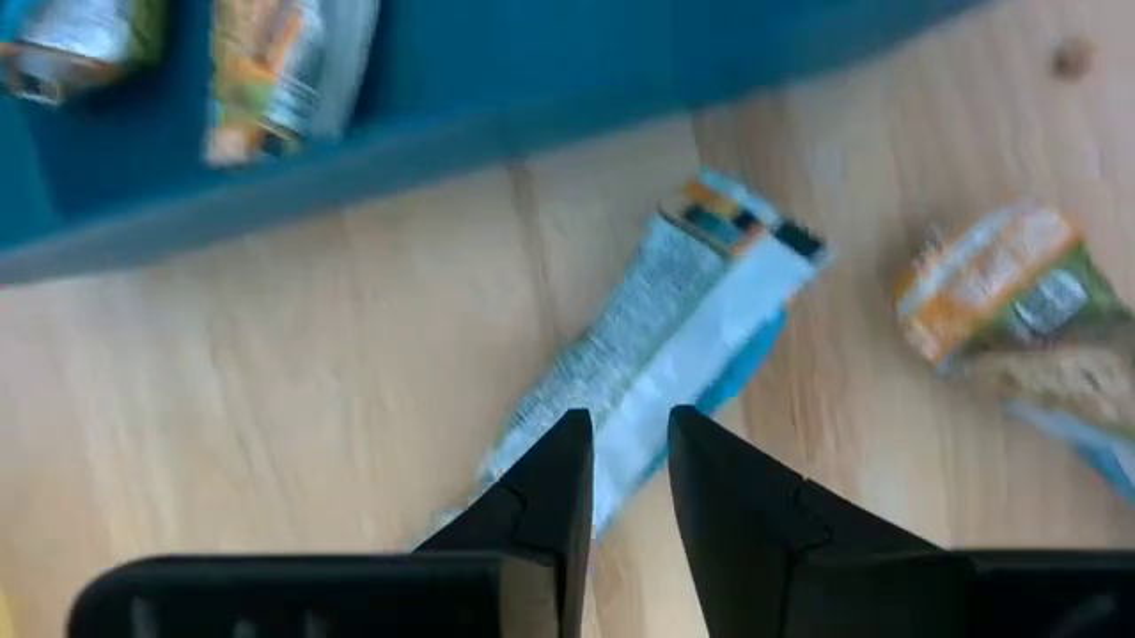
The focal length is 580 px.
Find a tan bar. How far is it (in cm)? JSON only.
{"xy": [1072, 381], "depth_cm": 11.2}
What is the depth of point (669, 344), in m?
0.123
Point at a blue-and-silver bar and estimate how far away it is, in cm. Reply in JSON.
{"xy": [660, 355], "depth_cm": 12.4}
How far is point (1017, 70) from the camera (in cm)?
13.3
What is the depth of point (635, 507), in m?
0.153
